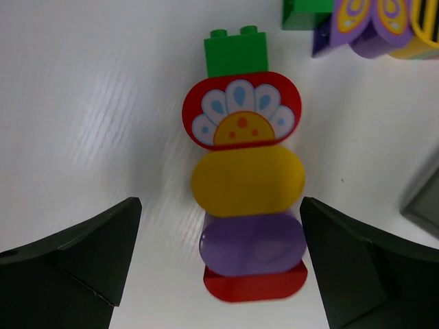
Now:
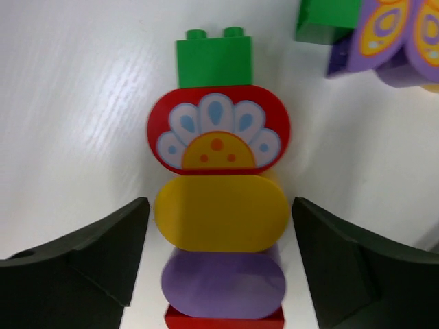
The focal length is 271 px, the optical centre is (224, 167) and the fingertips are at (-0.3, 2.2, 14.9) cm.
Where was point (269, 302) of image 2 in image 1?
[293, 257]
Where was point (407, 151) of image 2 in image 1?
[384, 111]
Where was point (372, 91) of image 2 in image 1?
[351, 64]
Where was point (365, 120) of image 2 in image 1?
[348, 89]
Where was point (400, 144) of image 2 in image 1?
[379, 106]
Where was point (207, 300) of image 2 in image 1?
[240, 262]
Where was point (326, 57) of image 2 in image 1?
[310, 40]
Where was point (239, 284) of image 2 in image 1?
[265, 242]
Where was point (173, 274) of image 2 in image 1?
[209, 240]
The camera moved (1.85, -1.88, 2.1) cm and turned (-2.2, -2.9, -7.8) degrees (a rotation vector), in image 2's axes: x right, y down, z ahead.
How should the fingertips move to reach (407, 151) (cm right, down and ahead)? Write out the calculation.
Match in image 1: (384, 111)
Lens distortion: small
Without the rotation = (384, 111) rotated by (2.2, 2.9, 7.8) degrees = (412, 122)
Shift in y = 122 - 151 = -29 px
Pixels from centre = 122 - 167 = -45 px
Depth = (focal length * move down - pixels from centre * move ahead) / shift = (271 * (-1.88) - (-45) * 2.1) / (-29) = (-509.48 - (-94.5)) / (-29) = -414.98 / (-29) = 14.3 cm
Right of the camera ~ 9.8 cm
Down from the camera ~ -0.9 cm
Offset = (right, down, depth) - fingertips = (9.8, -0.9, 14.3) - (-0.3, 2.2, 14.9) = (10.1, -3.1, -0.6) cm
Would closing now pinch that exact spot? no
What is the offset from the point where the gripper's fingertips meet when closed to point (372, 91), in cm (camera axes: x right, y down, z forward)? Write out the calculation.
Match in image 1: (351, 64)
Lens distortion: small
Without the rotation = (351, 64) rotated by (2.2, 2.9, 7.8) degrees = (384, 69)
Shift in y = 69 - 91 = -22 px
Pixels from centre = 69 - 167 = -98 px
Depth = (focal length * move down - pixels from centre * move ahead) / shift = (271 * (-1.88) - (-98) * 2.1) / (-22) = (-509.48 - (-205.8)) / (-22) = -303.68 / (-22) = 13.8 cm
Right of the camera = (x - centre x) * depth / focal length = (372 - 224) * 13.8 / 271 = 7.5 cm
Down from the camera = (y - centre y) * depth / focal length = (91 - 167) * 13.8 / 271 = -3.9 cm
Offset = (right, down, depth) - fingertips = (7.5, -3.9, 13.8) - (-0.3, 2.2, 14.9) = (7.8, -6.1, -1.1) cm
Would closing now pinch that exact spot? no
